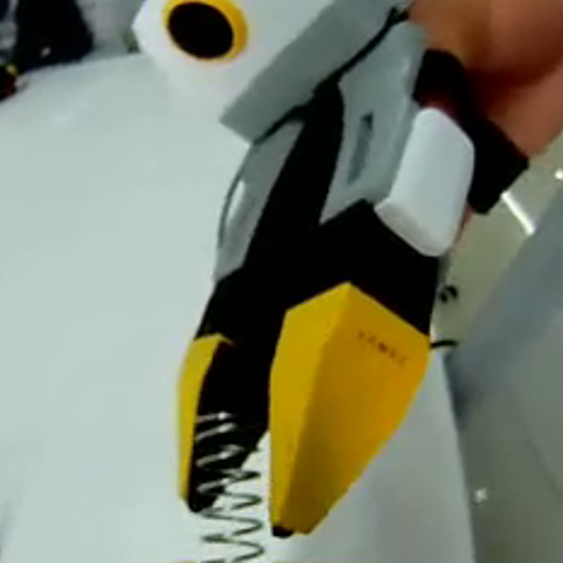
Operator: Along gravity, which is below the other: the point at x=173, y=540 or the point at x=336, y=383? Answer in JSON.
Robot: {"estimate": "point at x=173, y=540"}
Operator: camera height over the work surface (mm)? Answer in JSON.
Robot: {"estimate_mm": 243}
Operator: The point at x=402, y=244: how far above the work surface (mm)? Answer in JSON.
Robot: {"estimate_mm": 185}
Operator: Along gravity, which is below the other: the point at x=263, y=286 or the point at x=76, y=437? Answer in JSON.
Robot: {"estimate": "point at x=76, y=437"}
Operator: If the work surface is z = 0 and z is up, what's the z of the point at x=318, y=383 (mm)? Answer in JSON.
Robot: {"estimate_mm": 171}
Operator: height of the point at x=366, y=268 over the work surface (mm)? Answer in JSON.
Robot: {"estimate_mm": 184}
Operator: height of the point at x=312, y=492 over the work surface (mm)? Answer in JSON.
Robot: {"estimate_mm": 154}
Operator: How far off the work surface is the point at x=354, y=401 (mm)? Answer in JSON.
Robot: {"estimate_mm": 166}
